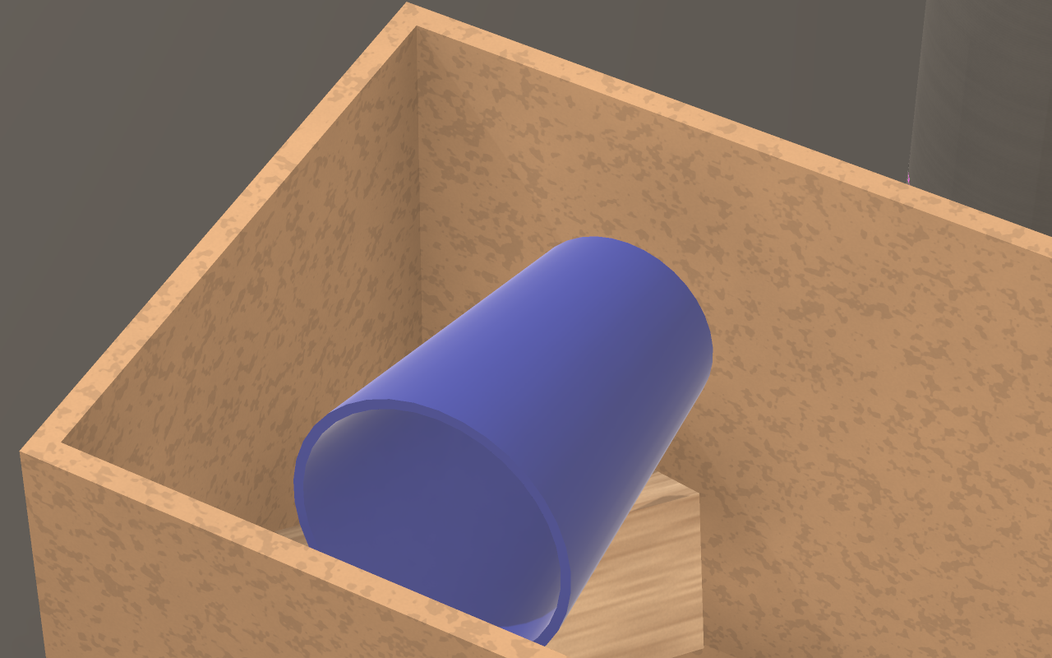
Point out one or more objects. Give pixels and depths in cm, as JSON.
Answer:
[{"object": "cup", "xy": [540, 400], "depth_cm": 100.5}]

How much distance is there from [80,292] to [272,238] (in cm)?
28.6

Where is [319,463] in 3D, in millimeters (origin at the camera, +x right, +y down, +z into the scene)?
(-55, 36, 1029)

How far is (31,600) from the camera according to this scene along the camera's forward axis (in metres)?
1.246

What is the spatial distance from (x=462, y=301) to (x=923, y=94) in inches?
6.15

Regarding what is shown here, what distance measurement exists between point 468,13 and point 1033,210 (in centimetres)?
38.2

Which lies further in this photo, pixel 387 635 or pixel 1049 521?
pixel 1049 521

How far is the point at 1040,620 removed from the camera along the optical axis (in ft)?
3.753

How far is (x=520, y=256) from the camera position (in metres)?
1.153

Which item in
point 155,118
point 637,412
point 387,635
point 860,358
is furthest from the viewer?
point 155,118

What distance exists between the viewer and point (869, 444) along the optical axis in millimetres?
1131

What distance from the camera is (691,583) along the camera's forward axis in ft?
3.751

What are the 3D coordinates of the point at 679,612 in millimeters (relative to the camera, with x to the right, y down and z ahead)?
(45, 83, 1144)

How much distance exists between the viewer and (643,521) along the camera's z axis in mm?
1128

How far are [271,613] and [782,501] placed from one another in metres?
0.231

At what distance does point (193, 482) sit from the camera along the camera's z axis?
108.2 cm

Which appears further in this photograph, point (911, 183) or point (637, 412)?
point (911, 183)

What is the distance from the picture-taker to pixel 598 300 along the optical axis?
1046 millimetres
